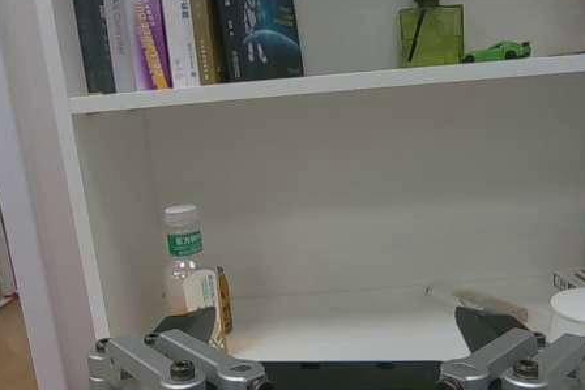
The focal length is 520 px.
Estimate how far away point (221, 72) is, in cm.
61.3
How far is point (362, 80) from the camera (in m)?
0.512
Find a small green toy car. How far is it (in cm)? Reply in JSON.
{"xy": [500, 51], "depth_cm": 57.7}
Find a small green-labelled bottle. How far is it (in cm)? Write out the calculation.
Pixel: (431, 25)
Edge pixels: (400, 26), (462, 26)
Apparent span = 462 - 400 = 62 px
Real span ≈ 8.9 cm
Depth = focal length × real span / apparent span = 520 × 8.9 / 62 = 74.6 cm
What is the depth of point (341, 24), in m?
0.773
